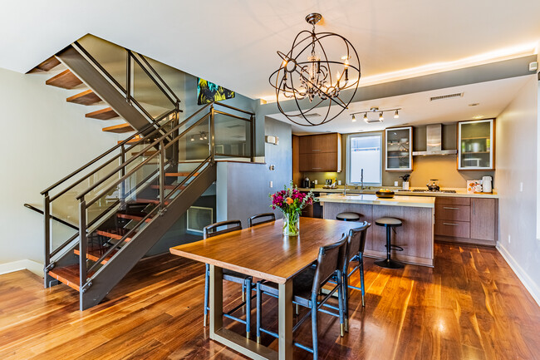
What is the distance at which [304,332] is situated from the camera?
2250 millimetres

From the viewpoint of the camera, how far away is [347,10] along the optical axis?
2.27 meters

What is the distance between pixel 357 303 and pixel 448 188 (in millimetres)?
4385

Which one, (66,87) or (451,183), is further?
(451,183)

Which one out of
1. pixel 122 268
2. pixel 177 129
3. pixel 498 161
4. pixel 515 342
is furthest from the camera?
pixel 498 161

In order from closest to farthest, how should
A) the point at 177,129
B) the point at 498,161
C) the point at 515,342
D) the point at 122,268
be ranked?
the point at 515,342 < the point at 122,268 < the point at 177,129 < the point at 498,161

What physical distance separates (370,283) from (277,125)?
11.2ft

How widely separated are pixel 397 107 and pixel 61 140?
207 inches

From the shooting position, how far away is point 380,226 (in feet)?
14.1

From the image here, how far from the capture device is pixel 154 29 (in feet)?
8.43

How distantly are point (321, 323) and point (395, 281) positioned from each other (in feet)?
4.88

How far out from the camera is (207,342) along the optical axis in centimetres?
212

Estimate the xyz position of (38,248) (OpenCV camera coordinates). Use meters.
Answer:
(-3.34, 0.98, 3.93)

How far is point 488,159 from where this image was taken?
17.3ft

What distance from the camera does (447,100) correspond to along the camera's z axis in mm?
3930

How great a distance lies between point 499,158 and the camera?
483cm

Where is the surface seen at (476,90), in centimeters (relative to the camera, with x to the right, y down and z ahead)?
(265, -115, 348)

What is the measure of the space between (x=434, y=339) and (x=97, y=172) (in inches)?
155

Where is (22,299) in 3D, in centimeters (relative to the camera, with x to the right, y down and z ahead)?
(-256, 124, 281)

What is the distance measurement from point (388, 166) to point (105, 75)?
18.9 feet

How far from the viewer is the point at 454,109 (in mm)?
4512

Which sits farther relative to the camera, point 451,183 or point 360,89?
point 451,183

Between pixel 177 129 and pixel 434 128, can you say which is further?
pixel 434 128
